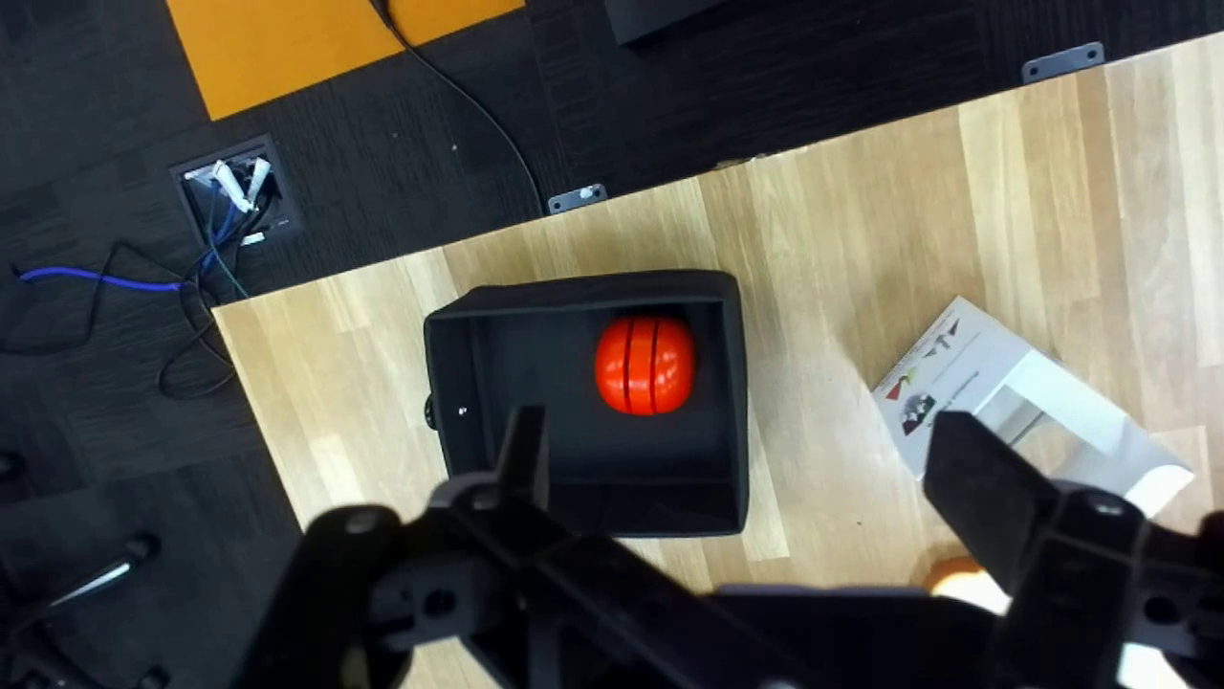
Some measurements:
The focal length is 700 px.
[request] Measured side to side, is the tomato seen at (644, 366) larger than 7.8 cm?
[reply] No.
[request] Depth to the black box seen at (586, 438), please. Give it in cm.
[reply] 44.1
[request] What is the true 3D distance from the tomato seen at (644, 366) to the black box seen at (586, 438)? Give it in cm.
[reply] 9.4
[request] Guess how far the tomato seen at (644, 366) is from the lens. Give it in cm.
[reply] 36.7
